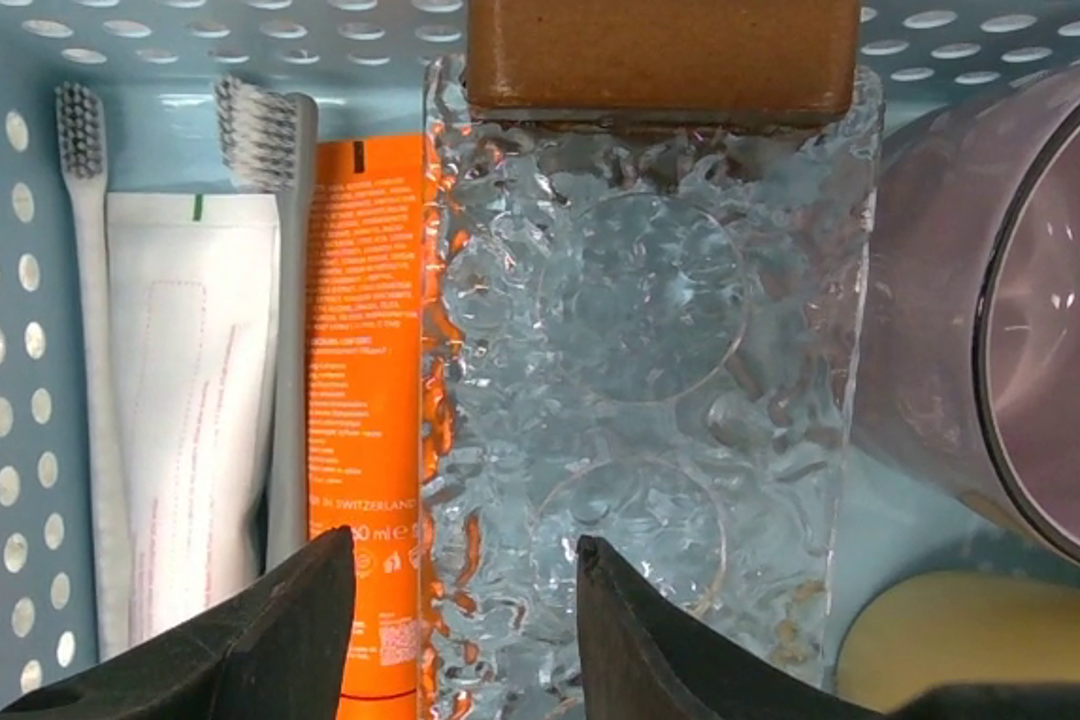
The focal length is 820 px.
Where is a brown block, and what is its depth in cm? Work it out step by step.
Location: (739, 65)
Edge pixels: (468, 64), (854, 64)
Size in pixels = 854 - 468 = 386 px
Physical size: about 5.8 cm
Distance = focal length * physical size / size in pixels = 820 * 5.8 / 386 = 12.3 cm
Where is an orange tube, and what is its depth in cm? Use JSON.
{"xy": [368, 170], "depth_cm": 18.6}
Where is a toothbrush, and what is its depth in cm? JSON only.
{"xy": [80, 112], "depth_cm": 18.0}
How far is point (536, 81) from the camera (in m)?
0.12
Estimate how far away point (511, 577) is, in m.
0.15
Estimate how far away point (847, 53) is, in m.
0.12
